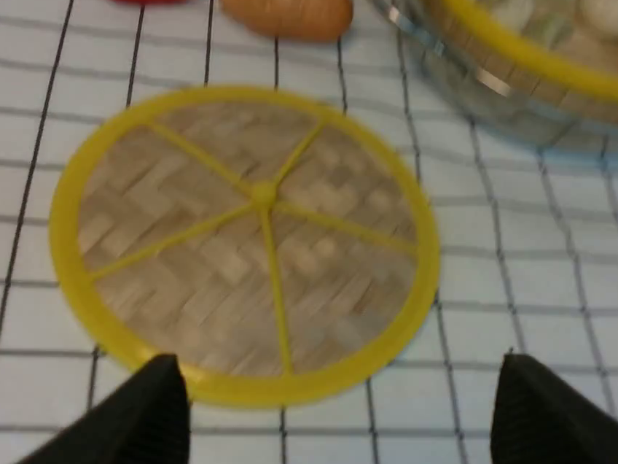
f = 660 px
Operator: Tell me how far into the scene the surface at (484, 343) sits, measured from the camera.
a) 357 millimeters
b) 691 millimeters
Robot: a
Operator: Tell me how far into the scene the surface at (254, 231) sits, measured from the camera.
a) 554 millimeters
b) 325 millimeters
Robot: b
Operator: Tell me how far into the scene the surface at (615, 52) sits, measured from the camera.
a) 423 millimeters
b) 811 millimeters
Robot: a
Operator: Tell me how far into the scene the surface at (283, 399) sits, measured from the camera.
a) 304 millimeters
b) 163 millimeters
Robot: a
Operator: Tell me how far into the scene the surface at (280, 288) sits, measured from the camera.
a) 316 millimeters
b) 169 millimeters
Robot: a
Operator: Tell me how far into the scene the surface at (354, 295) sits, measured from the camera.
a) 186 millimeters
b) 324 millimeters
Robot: b
